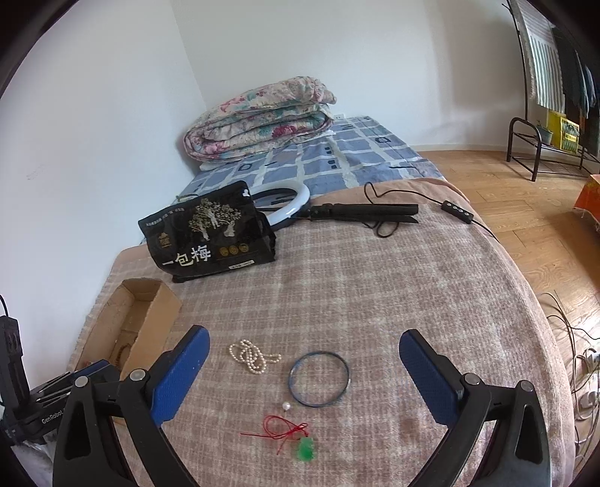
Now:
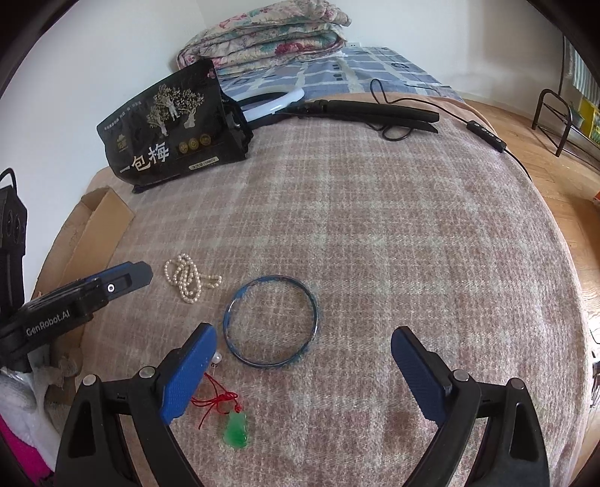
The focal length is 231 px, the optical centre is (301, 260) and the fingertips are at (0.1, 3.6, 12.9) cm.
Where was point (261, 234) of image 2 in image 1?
[304, 324]
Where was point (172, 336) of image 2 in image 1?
[247, 397]
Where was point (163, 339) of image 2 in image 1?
[239, 400]
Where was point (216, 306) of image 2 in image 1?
[279, 374]
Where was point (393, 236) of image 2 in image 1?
[390, 317]
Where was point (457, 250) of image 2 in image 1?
[432, 317]
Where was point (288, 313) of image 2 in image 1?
[331, 373]
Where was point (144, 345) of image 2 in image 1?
[221, 406]
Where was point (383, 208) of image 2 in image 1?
[382, 297]
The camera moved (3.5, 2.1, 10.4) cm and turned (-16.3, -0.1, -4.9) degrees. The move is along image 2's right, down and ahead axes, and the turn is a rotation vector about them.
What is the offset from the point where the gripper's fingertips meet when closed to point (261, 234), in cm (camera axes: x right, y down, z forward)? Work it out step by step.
Same point in image 1: (304, 324)
Lens distortion: small
Corrected for the turn = (304, 324) rotated by (16.3, 0.1, 4.9) degrees = (302, 257)
Parallax in x = 302 − 261 = 41 px
Pixels from centre = 302 − 301 = 1 px
Depth = (focal length × move right − pixels from centre × move ahead) / parallax = (231 × 3.5 − 1 × 10.4) / 41 = (808.5 − 10.4) / 41 = 798.1 / 41 = 19.5 cm
Right of the camera = (x − centre x) × depth / focal length = (261 − 301) × 19.5 / 231 = -3.4 cm
Down from the camera = (y − centre y) × depth / focal length = (234 − 260) × 19.5 / 231 = -2.2 cm
Offset = (right, down, depth) − fingertips = (-3.4, -2.2, 19.5) − (0.1, 3.6, 12.9) = (-3.5, -5.8, 6.6) cm
Would closing now pinch that exact spot? no
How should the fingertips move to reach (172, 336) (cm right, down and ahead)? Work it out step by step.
Same point in image 1: (247, 397)
Lens distortion: too large to triangulate
Depth by eye ≈ 16.5 cm
Right of the camera ≈ -10.9 cm
Down from the camera ≈ 6.4 cm
Offset = (right, down, depth) − fingertips = (-10.9, 6.4, 16.5) − (0.1, 3.6, 12.9) = (-11.0, 2.8, 3.6) cm
Would closing now pinch that exact spot? no
